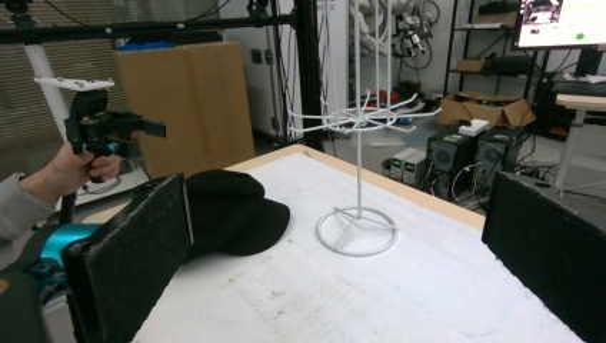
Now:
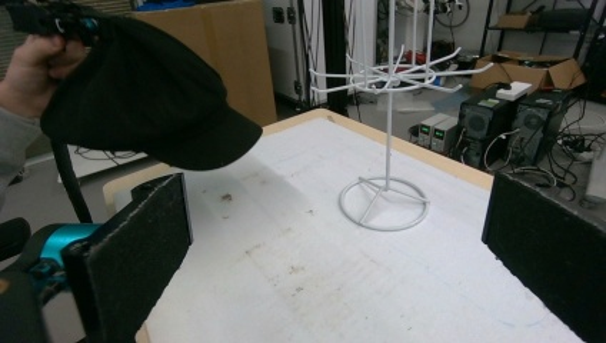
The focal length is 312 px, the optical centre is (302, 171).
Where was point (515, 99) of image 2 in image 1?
[475, 135]
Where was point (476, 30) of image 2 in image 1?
[439, 72]
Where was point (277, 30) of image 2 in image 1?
[256, 70]
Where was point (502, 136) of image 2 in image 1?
[466, 169]
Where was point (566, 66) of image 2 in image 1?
[518, 105]
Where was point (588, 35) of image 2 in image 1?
[533, 78]
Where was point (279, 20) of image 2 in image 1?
[257, 61]
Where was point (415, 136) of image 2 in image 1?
[387, 169]
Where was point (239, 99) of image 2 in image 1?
[217, 134]
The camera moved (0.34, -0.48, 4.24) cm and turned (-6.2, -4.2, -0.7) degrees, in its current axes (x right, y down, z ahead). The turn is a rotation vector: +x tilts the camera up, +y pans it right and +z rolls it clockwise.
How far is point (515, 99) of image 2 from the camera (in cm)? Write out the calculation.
Match in image 1: (475, 135)
Lens distortion: small
Without the rotation = (475, 135) rotated by (6.2, 4.2, 0.7) degrees = (511, 100)
Disparity in x = 511 - 515 = -4 px, too small to triangulate
Estimated depth ≈ 162.5 cm
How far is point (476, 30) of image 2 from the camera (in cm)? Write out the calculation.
Match in image 1: (439, 72)
Lens distortion: small
Without the rotation = (439, 72) rotated by (6.2, 4.2, 0.7) degrees = (475, 31)
Disparity in x = 475 - 476 = -1 px, too small to triangulate
Estimated depth ≈ 320.6 cm
